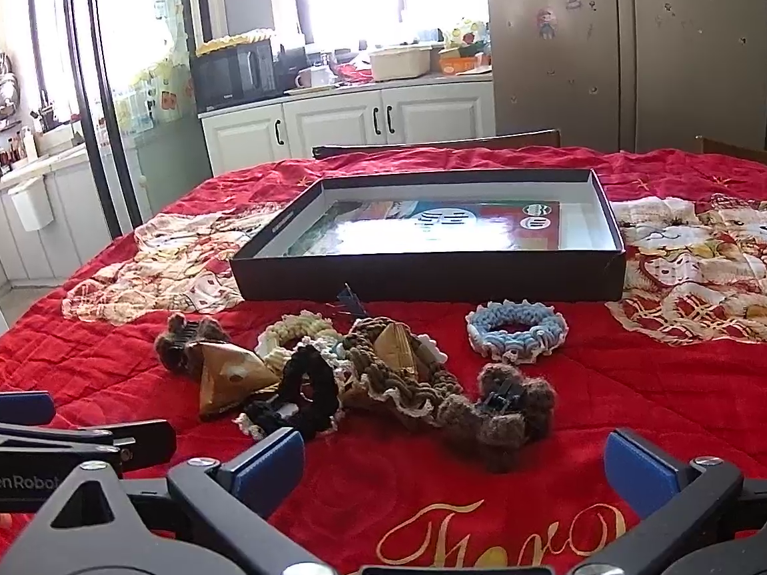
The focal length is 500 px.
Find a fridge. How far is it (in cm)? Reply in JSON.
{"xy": [631, 4], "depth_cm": 120.6}
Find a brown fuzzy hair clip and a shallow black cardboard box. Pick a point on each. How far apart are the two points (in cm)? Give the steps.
Brown fuzzy hair clip: pixel (512, 410), depth ≈ 24.0 cm
Shallow black cardboard box: pixel (494, 275), depth ≈ 35.9 cm
Difference across the image ≈ 7.5 cm
Depth difference = 35.9 − 24.0 = 11.9 cm
Total distance = √(difference across the image² + depth difference²) = √(7.5² + 11.9²) = 14.1 cm
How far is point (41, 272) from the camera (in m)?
2.393
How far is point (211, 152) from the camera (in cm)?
204.7
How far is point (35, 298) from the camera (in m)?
2.325
